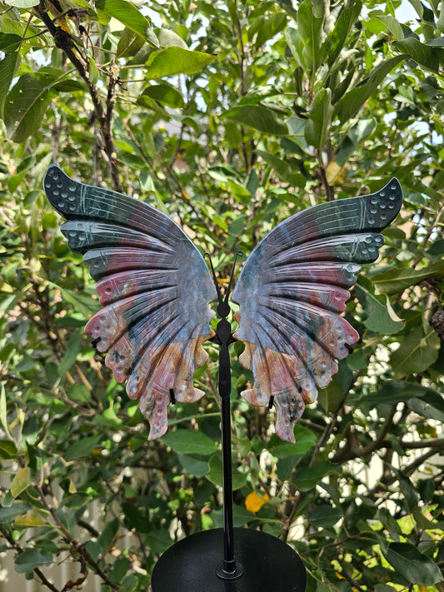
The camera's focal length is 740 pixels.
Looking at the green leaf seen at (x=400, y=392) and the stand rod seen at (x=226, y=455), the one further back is the green leaf.
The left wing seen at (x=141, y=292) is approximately 9.0 cm in width.
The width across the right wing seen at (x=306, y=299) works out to 8.8 cm.
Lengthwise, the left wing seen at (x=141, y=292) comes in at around 18.1 cm.
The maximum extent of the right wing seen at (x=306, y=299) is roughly 17.5 cm.
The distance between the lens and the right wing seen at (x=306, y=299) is 49.6 cm.
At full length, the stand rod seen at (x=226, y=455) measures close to 17.6 cm.
